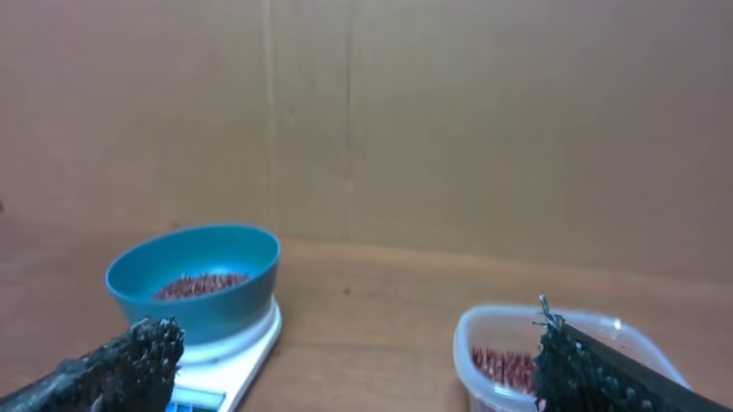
camera range to the surface at x=594, y=42: 503mm.
the surface at x=404, y=175 depth: 614mm.
distance camera to the surface at x=599, y=63: 509mm.
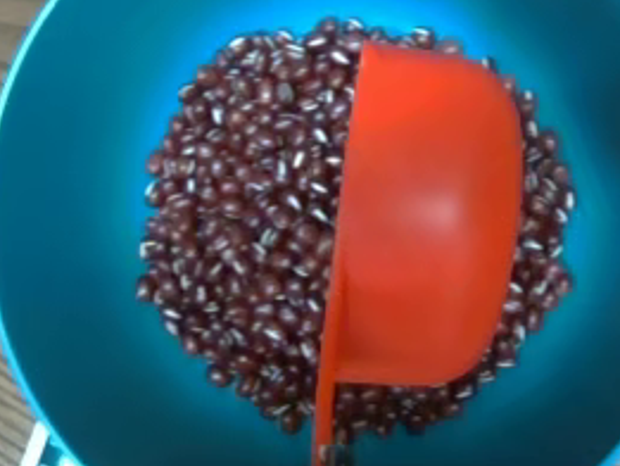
camera range to the surface at x=229, y=212: 224mm.
the surface at x=143, y=219 depth: 237mm.
distance camera to the surface at x=13, y=243: 192mm.
